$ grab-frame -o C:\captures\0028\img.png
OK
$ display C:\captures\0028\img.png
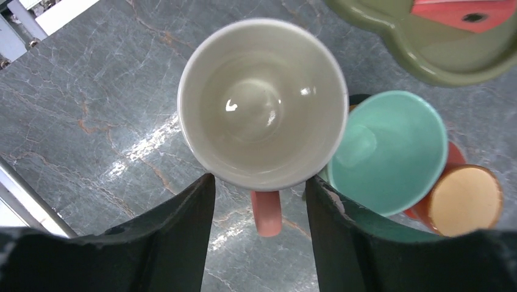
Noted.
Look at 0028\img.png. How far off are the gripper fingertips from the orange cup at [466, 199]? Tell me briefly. Around 17.5 centimetres, I'd say.
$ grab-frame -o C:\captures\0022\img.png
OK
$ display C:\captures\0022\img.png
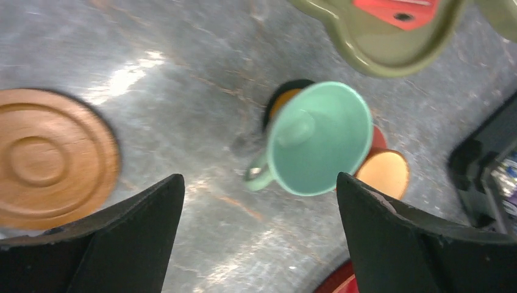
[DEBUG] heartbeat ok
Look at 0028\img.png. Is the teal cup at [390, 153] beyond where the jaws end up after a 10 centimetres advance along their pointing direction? no
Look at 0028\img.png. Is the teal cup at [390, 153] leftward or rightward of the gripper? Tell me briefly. right
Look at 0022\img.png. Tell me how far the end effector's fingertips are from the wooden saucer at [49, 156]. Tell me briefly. Around 16.9 centimetres, I'd say.
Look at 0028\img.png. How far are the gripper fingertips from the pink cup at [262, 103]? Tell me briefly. Roughly 4.7 centimetres.
